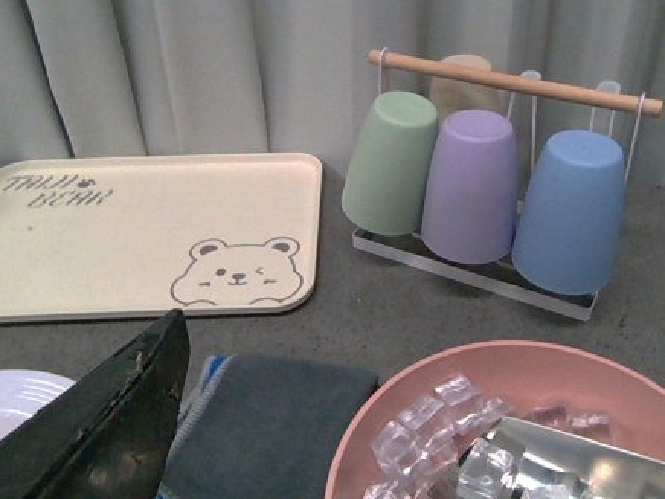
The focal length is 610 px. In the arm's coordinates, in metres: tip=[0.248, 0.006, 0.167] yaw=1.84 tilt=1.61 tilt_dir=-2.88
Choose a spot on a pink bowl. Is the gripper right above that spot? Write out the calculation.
Pink bowl: at (530, 373)
Going straight down, the gripper lands: below the picture
Gap right in the picture: about 0.071 m
Gap up in the picture: about 0.168 m
Picture right, in the arm's axes = (cos(yaw), sin(yaw)) = (cos(1.84), sin(1.84)) = (-0.266, 0.964)
Picture up, in the arm's axes = (-sin(yaw), cos(yaw)) = (-0.964, -0.266)
Move = gap right * picture right + gap up * picture up = 0.071 * (-0.266, 0.964) + 0.168 * (-0.964, -0.266) = (-0.181, 0.024) m
Goal = tip + move = (0.248, 0.006) + (-0.181, 0.024) = (0.067, 0.030) m
Distance to move = sqrt((-0.181)^2 + 0.024^2) = 0.183 m
Lined up (within 0.02 m)? 0.183 >= 0.02, so no
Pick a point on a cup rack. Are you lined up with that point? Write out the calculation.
Cup rack: at (499, 276)
Going straight down, the gripper lands: below the picture
Gap right in the picture: about 0.088 m
Gap up in the picture: about 0.339 m
Picture right, in the arm's axes = (cos(yaw), sin(yaw)) = (cos(1.84), sin(1.84)) = (-0.266, 0.964)
Picture up, in the arm's axes = (-sin(yaw), cos(yaw)) = (-0.964, -0.266)
Move = gap right * picture right + gap up * picture up = 0.088 * (-0.266, 0.964) + 0.339 * (-0.964, -0.266) = (-0.350, -0.005) m
Goal = tip + move = (0.248, 0.006) + (-0.350, -0.005) = (-0.102, 0.001) m
Distance to move = sqrt((-0.350)^2 + (-0.005)^2) = 0.350 m
Lined up (within 0.02 m)? 0.350 >= 0.02, so no
